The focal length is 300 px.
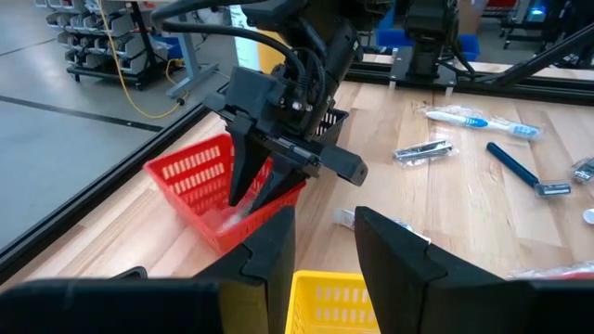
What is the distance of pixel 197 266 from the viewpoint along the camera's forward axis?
29.9 cm

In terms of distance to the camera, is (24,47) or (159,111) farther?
(24,47)

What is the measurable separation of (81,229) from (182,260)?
14.0 cm

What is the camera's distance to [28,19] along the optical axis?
4229 millimetres

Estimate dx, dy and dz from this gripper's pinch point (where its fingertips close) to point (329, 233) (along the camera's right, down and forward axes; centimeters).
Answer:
(2.2, 5.0, 21.6)

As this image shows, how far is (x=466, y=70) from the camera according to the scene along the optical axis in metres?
0.588

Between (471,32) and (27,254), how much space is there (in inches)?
164.16

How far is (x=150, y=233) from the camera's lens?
13.17 inches

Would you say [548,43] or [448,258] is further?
[548,43]

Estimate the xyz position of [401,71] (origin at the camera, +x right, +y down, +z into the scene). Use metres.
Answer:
(0.208, -0.200, 0.611)

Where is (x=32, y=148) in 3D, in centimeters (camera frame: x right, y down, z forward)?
(-184.3, -14.5, 205.0)

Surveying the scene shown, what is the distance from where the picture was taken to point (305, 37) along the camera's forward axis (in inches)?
9.69

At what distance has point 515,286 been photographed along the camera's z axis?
3.7 centimetres

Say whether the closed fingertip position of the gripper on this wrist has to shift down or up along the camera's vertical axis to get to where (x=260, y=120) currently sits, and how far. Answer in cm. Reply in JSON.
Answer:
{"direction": "up", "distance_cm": 5.9}

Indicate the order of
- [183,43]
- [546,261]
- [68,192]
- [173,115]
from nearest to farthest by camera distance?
[546,261] < [68,192] < [173,115] < [183,43]

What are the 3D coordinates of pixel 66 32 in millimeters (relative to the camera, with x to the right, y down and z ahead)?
(-2103, -1244, 2683)

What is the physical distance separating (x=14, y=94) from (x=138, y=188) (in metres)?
3.475

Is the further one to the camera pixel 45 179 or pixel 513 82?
pixel 45 179

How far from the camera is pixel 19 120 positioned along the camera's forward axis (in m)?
2.381

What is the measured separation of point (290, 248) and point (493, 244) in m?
0.301

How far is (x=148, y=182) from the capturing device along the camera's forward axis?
0.404 meters

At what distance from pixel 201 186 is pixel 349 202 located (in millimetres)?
182

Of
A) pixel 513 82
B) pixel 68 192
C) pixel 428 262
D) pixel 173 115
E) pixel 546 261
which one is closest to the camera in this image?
pixel 428 262

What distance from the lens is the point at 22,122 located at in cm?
235.1

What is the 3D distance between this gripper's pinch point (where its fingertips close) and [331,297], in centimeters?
14.7

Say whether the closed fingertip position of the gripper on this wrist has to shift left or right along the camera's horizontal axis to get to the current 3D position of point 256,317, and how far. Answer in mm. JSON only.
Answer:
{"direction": "left", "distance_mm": 18}

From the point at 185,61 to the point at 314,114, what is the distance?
287.2 cm
